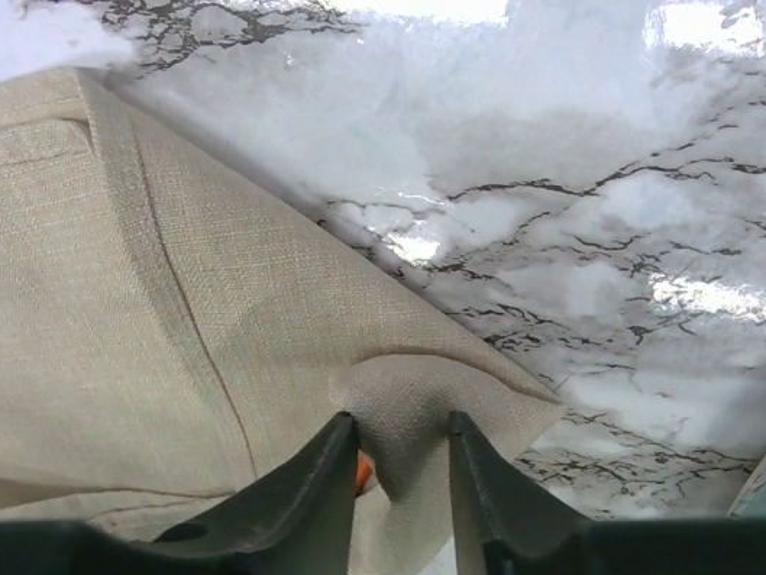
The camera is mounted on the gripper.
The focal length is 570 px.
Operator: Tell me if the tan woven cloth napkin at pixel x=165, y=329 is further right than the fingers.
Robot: No.
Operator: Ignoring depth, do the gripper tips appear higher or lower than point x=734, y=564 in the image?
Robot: Higher.
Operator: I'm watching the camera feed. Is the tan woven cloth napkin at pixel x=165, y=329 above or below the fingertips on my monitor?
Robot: Above.
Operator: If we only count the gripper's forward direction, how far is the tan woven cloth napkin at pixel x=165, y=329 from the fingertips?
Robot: 2.3 cm.
